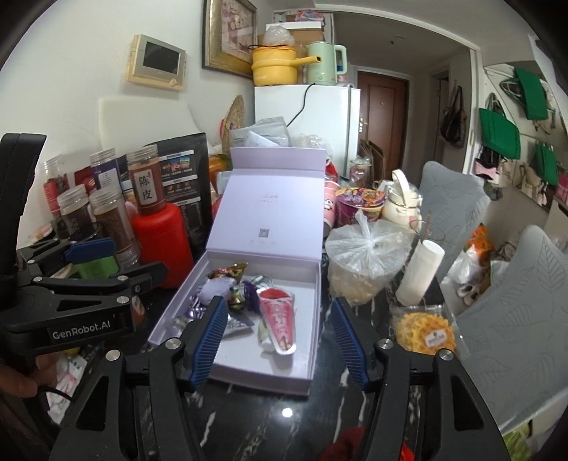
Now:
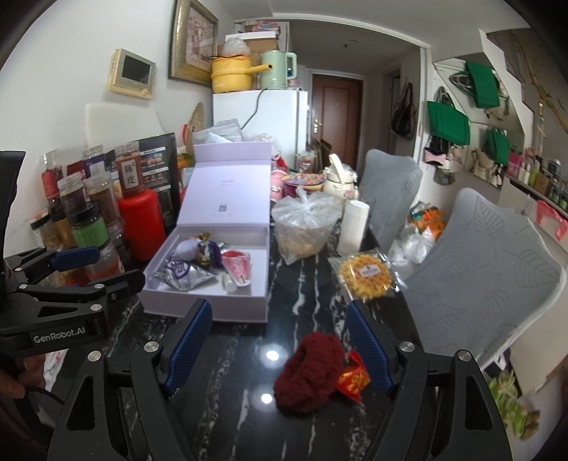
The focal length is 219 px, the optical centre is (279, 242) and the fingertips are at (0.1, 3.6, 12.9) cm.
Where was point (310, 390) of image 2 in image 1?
out of view
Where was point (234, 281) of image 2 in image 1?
[274, 343]
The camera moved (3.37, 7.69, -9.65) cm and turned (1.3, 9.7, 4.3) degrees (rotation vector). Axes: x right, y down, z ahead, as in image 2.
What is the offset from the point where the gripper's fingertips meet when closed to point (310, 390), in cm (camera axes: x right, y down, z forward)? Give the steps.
Match in image 1: out of view, so can't triangulate
Depth: about 19.4 cm
Right of the camera: about 3.3 cm
Down from the camera: about 15.9 cm
Offset = (right, down, depth) - fingertips = (3.3, 15.9, 19.4) - (0.1, 3.6, 12.9) = (3.2, 12.3, 6.5) cm
If I closed now, would that point be between the fingertips? no
